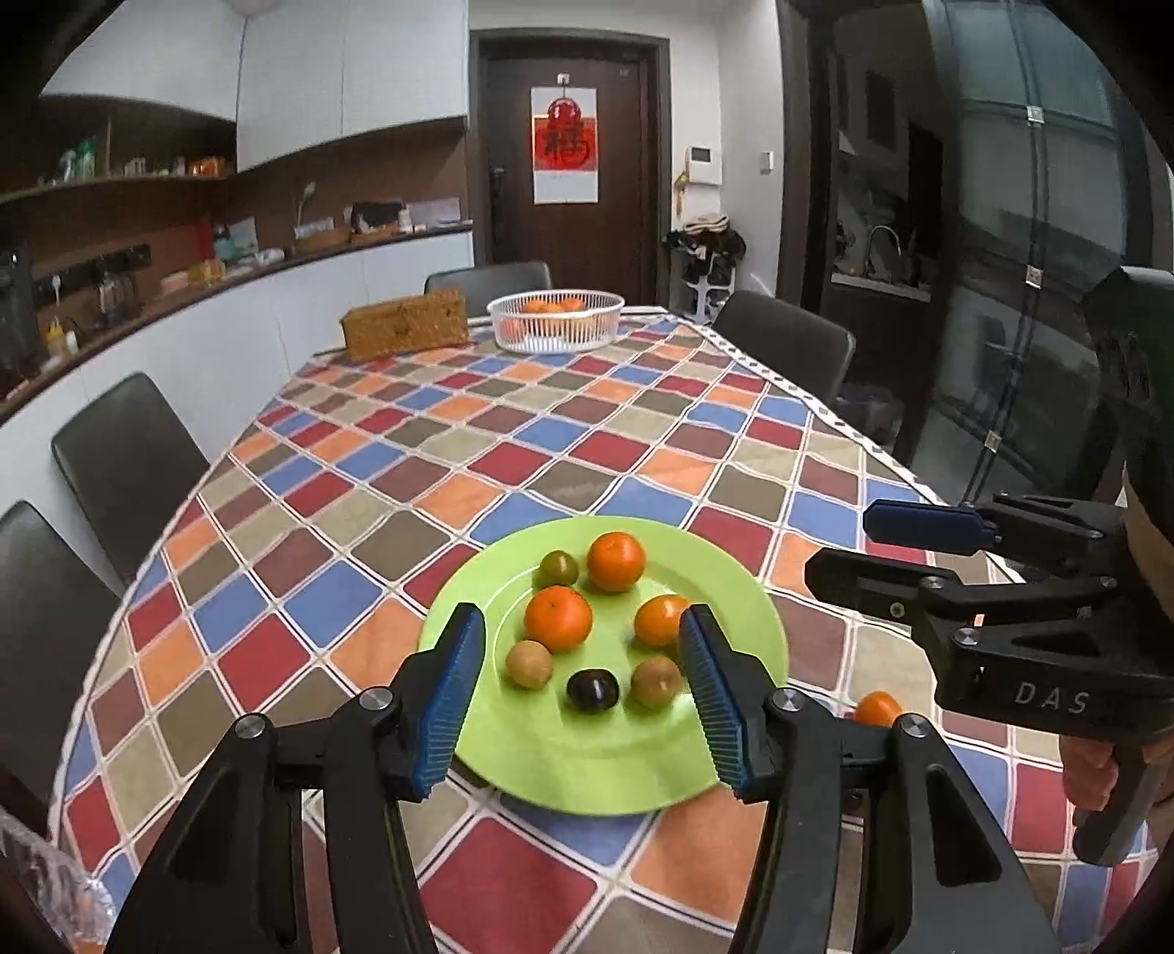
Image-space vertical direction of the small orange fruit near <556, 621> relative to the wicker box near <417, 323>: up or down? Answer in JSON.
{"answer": "down"}

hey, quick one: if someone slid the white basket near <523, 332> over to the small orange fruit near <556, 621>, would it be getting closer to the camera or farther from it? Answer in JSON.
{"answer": "closer"}

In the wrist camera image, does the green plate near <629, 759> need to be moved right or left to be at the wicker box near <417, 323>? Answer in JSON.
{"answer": "left"}

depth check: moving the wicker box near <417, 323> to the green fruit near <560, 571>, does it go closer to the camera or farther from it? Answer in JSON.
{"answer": "closer"}

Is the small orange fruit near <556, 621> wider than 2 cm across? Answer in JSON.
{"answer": true}

